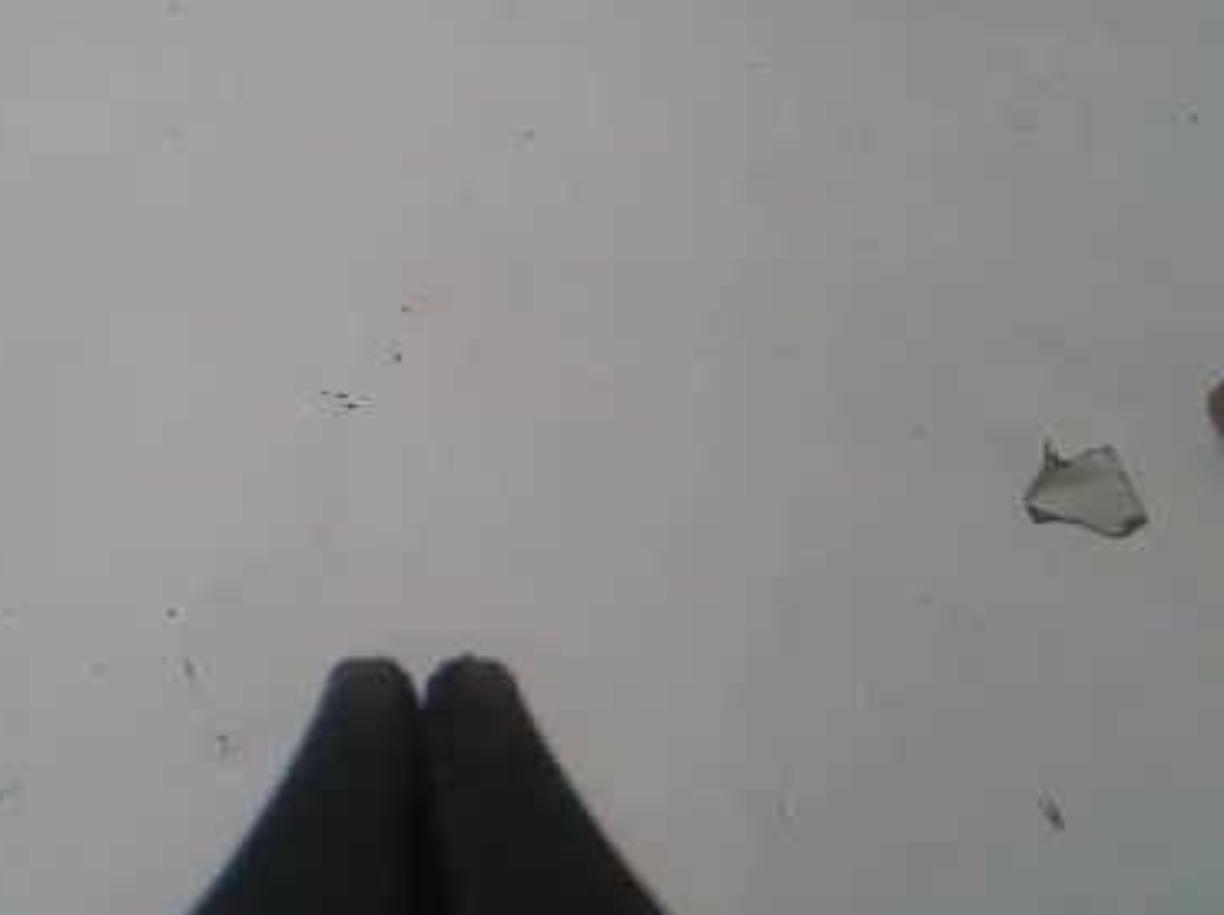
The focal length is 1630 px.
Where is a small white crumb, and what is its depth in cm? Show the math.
Position in the image: (1089, 492)
Edges: (1026, 490), (1136, 490)
Span in pixels = 1136 - 1026 = 110 px
Actual span ≈ 2.0 cm
Depth = focal length * actual span / span in pixels = 1630 * 2.0 / 110 = 29.6 cm
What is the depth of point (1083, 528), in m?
0.304
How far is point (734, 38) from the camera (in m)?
0.425
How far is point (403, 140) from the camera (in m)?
0.398
